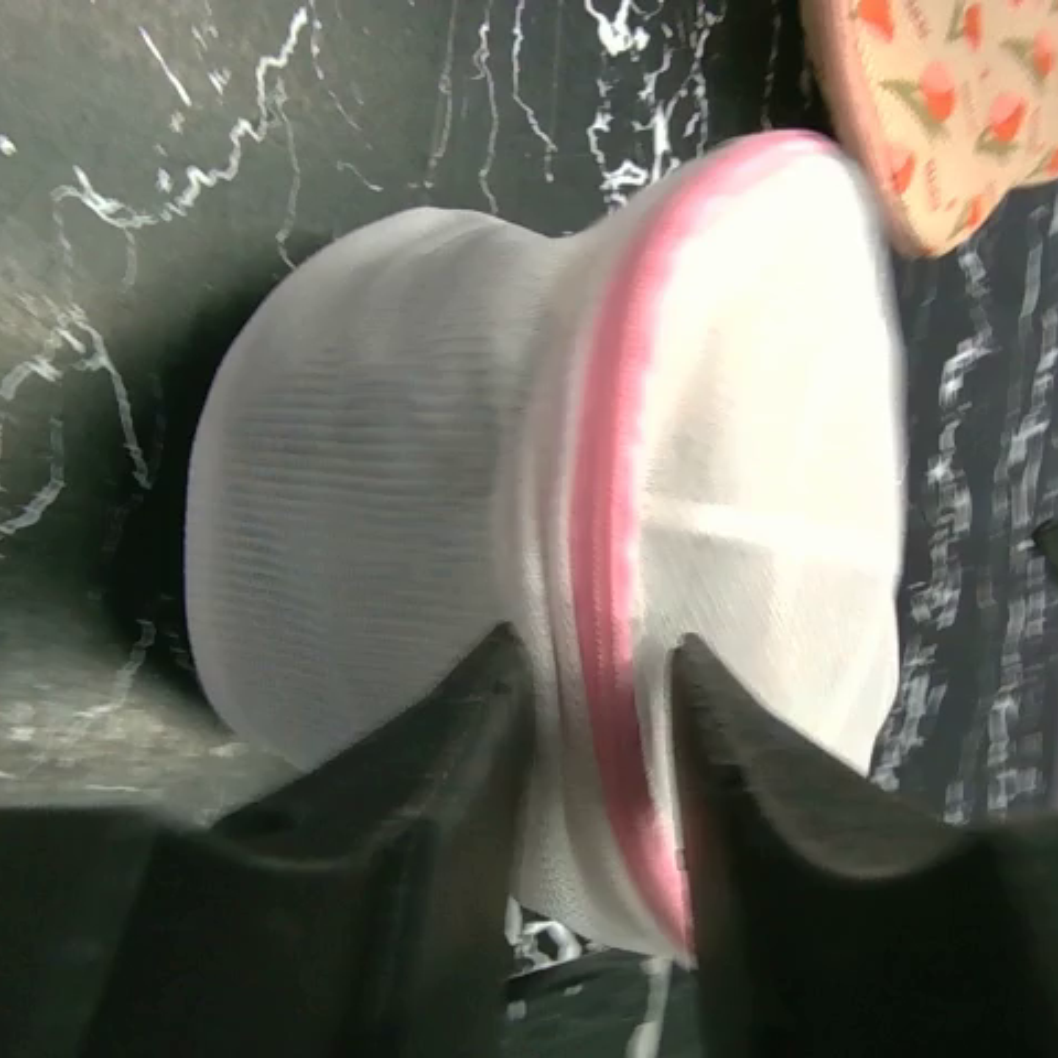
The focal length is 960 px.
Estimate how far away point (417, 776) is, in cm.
8.8
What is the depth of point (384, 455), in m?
0.160
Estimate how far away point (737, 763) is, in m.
0.092
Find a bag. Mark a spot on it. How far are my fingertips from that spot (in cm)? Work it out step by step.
Where the fingertips would meet: pixel (596, 651), depth: about 14.9 cm
Bag: pixel (400, 508), depth: about 15.7 cm
Forward = object depth - fingertip depth = 15.7 - 14.9 = 0.8 cm
Right of the fingertips: about -3.2 cm
Down from the fingertips: about -2.3 cm
Distance = sqrt(forward^2 + right^2 + down^2) = sqrt(0.8^2 + (-3.2)^2 + (-2.3)^2) = 4.0 cm
